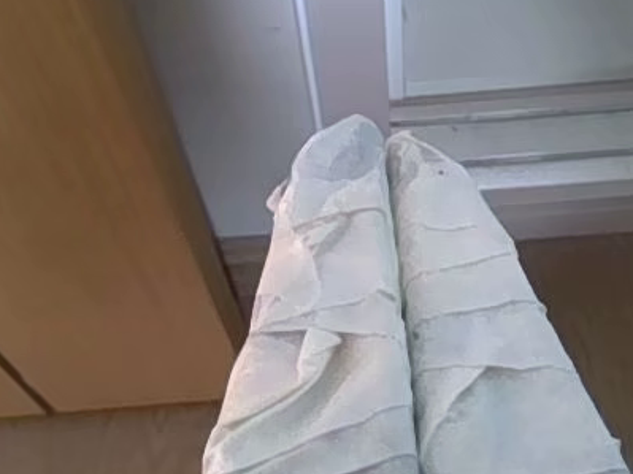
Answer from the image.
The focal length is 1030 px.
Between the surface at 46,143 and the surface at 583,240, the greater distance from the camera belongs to the surface at 583,240.
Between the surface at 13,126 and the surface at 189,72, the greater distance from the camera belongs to the surface at 189,72.
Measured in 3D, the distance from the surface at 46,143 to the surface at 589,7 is 22 inches.
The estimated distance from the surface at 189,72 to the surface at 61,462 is 14 inches.
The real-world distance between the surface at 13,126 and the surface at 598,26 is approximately 22 inches.
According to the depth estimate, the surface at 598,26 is 33 inches from the camera.
